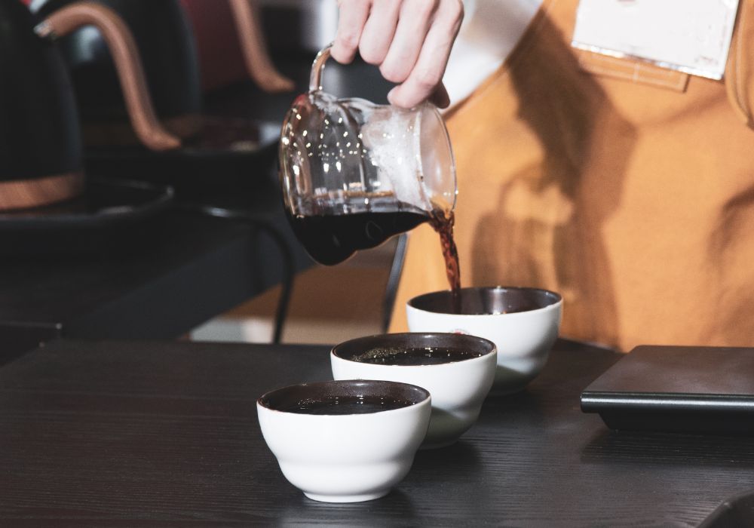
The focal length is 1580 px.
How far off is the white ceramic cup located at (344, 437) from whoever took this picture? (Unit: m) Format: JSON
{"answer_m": 0.805}
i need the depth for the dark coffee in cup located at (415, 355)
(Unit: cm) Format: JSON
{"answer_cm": 93.9}
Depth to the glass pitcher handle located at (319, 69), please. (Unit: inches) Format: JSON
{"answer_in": 42.7}
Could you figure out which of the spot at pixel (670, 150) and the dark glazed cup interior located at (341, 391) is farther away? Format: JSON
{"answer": "spot at pixel (670, 150)"}
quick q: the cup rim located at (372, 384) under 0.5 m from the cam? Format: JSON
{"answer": false}
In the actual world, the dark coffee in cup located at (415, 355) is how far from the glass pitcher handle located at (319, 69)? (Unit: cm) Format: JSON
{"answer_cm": 24.6}
